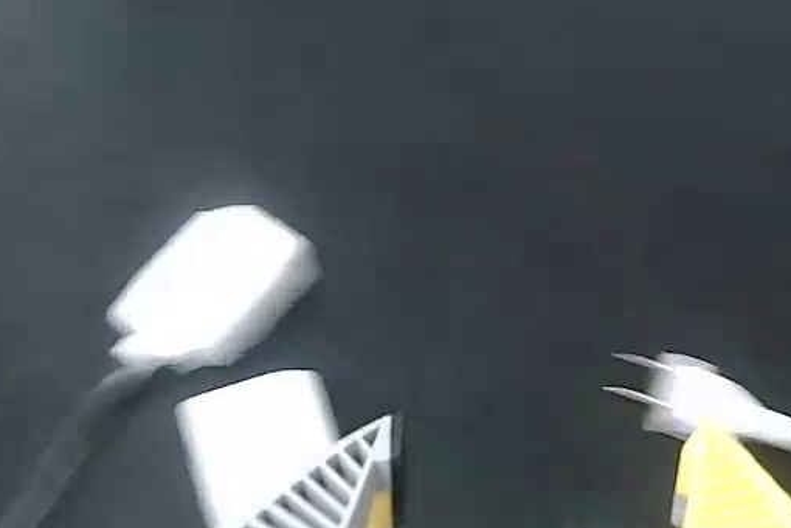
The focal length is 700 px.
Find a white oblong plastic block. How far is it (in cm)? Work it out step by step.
Position in the image: (234, 269)
Edge pixels: (160, 250), (258, 341)
Span in the image = √((258 - 160)² + (341 - 250)²) = 134 px
True span ≈ 4.4 cm
Depth = focal length · true span / span in the image = 700 · 4.4 / 134 = 23.0 cm
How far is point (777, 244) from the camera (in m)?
0.27
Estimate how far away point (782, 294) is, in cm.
25.7
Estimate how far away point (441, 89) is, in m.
0.31
